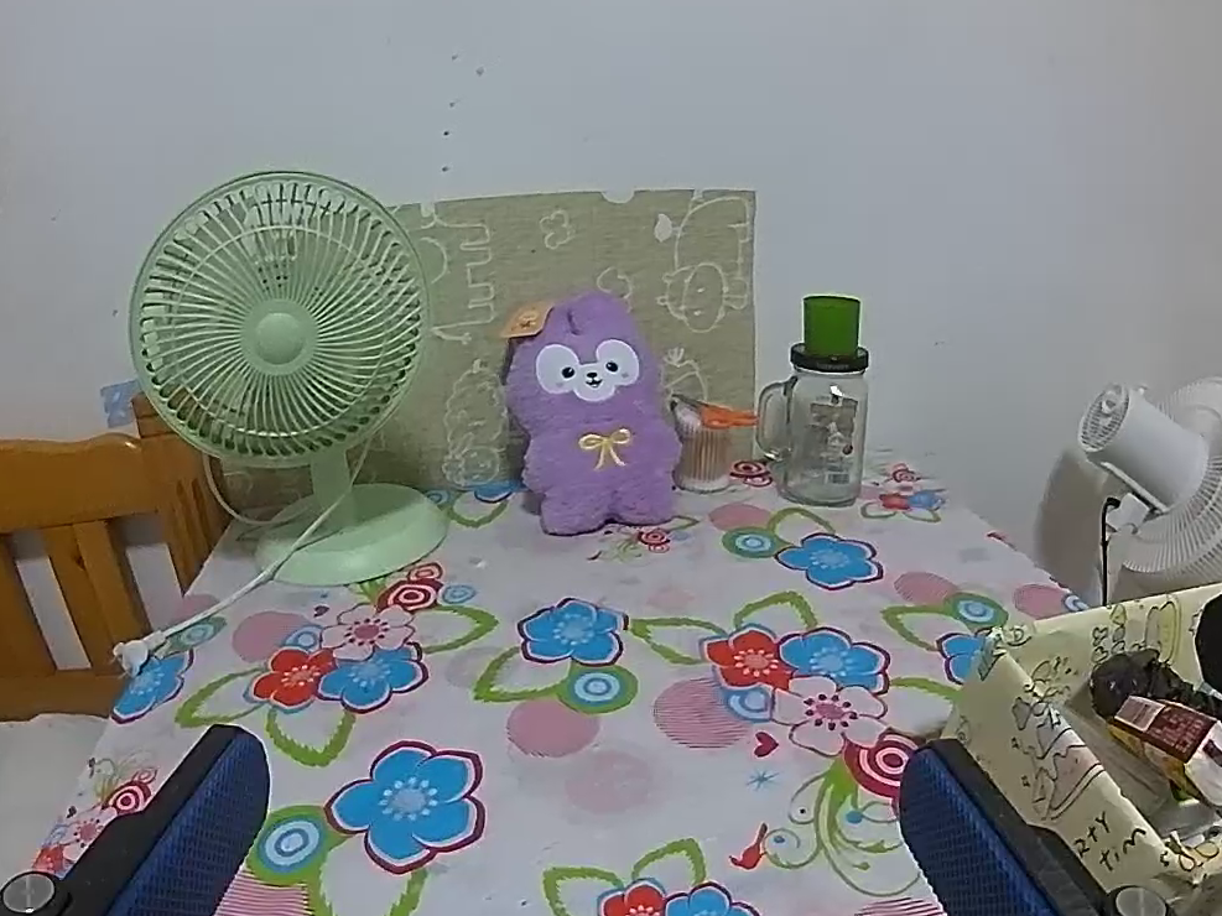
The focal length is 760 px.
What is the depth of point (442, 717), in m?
0.441
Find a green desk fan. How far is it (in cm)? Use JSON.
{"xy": [294, 381], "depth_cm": 49.1}
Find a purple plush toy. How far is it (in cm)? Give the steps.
Location: (599, 421)
Endpoints: (524, 428), (662, 399)
Size in pixels = √((662 − 524)² + (428 − 399)²) = 141 px
Actual size ≈ 12.5 cm
Depth = focal length × actual size ÷ size in pixels = 760 × 12.5 ÷ 141 = 67.4 cm
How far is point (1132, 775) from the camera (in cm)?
25.5
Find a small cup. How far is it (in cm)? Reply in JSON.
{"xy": [705, 449], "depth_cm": 71.1}
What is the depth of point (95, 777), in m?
0.377
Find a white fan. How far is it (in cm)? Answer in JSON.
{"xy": [1179, 480], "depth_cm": 68.9}
